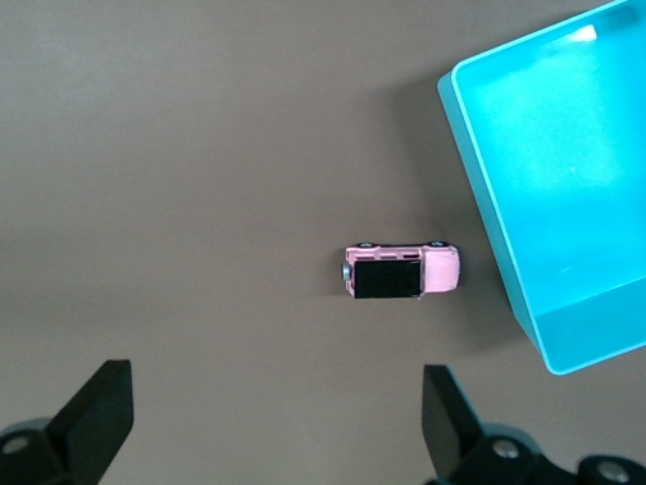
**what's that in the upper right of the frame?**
An empty blue bin

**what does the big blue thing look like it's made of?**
Smooth, shiny plastic

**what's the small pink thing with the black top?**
A toy car

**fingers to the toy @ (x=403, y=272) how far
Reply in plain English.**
Approximately 377 millimetres.

